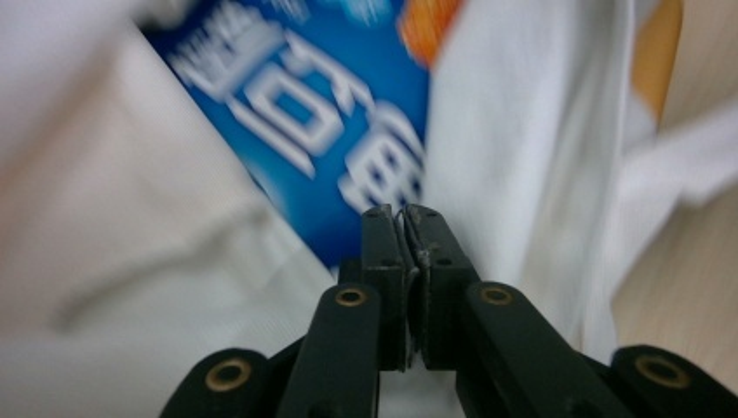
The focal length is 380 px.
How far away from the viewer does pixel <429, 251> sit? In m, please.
Looking through the camera, pixel <429, 251> is about 0.081m away.
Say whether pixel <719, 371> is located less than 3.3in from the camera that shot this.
no
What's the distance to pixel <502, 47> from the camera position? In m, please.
Pixel <502, 47> has a depth from the camera of 0.125m.
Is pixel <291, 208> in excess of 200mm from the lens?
no
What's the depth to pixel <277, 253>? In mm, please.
The distance from the camera to pixel <277, 253> is 120mm.
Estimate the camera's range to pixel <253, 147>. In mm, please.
From where the picture was taken, pixel <253, 147> is about 124mm away.
